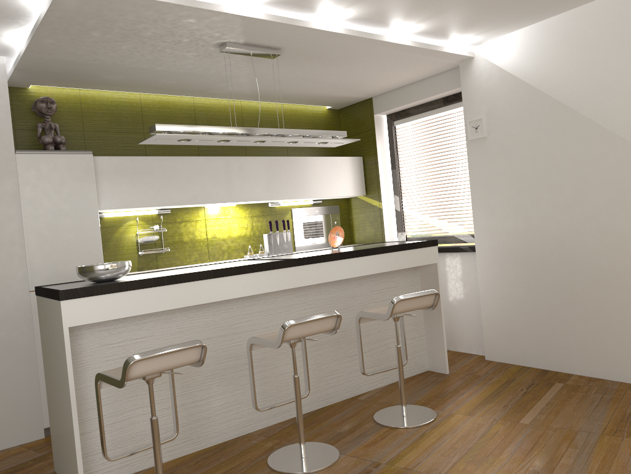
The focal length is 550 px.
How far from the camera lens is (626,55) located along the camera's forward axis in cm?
376

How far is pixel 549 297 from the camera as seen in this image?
4373mm

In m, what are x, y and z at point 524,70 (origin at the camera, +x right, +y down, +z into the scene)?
(1.67, -1.33, 4.38)

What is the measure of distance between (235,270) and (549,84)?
2809mm

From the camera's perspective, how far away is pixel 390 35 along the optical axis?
13.9 feet

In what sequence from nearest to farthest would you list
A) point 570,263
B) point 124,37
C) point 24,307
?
point 124,37 < point 24,307 < point 570,263

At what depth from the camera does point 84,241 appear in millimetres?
4176

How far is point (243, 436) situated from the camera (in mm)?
3615

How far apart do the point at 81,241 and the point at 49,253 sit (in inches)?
9.4

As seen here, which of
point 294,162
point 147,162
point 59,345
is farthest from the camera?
point 294,162

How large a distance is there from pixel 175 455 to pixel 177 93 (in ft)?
10.3

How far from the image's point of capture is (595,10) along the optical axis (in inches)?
154

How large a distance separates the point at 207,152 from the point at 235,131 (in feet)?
5.36

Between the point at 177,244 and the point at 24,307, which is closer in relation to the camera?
the point at 24,307

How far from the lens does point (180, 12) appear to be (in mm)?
3224

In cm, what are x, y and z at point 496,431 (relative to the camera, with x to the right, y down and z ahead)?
(110, 118, 331)

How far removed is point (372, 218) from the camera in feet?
20.0

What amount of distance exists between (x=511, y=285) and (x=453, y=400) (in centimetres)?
123

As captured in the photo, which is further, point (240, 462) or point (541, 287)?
point (541, 287)

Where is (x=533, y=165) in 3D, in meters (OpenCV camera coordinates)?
(1.75, -0.57, 4.38)

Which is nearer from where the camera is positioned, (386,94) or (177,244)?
(177,244)

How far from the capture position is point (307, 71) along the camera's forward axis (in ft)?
15.4

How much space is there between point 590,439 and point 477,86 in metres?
2.96
